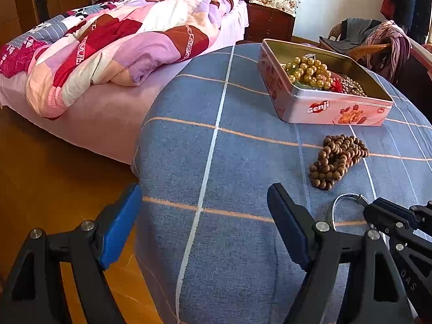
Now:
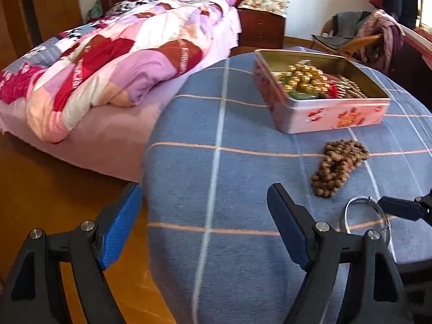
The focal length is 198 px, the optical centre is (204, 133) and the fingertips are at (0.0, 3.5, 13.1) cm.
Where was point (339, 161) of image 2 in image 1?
[338, 154]
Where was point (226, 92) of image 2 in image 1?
[230, 77]
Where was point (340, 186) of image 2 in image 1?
[338, 179]
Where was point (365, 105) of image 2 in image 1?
[368, 104]
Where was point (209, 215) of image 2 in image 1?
[201, 194]
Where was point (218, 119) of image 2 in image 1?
[220, 100]
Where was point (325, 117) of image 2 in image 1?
[327, 110]
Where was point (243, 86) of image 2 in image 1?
[247, 73]
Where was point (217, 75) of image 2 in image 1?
[222, 59]
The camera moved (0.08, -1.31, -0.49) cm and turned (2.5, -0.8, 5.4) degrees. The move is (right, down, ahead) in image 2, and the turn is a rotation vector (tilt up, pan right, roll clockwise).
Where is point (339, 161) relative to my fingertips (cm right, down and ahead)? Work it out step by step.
Same point in image 1: (338, 154)
Lens distortion: too large to triangulate
Estimated depth ≈ 16.0 cm
Right of the camera ≈ 13.2 cm
Down from the camera ≈ 2.8 cm
From the fingertips = (right, down, depth) - fingertips = (13.2, 2.8, 16.0) - (0.0, 3.5, 13.1) = (13.2, -0.7, 2.9) cm
Between the fingers? no
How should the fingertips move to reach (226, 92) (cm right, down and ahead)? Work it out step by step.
Same point in image 1: (230, 77)
Lens distortion: small
Corrected for the turn = (230, 77) rotated by (-2.5, 0.8, -5.4) degrees = (228, 84)
Shift in y = 84 - 92 = -8 px, too small to triangulate
Estimated depth ≈ 27.7 cm
Right of the camera = (x - centre x) × depth / focal length = (226 - 204) × 27.7 / 198 = 3.1 cm
Down from the camera = (y - centre y) × depth / focal length = (92 - 133) × 27.7 / 198 = -5.7 cm
From the fingertips = (right, down, depth) - fingertips = (3.1, -5.7, 27.7) - (0.0, 3.5, 13.1) = (3.1, -9.2, 14.6) cm
Between the fingers? no
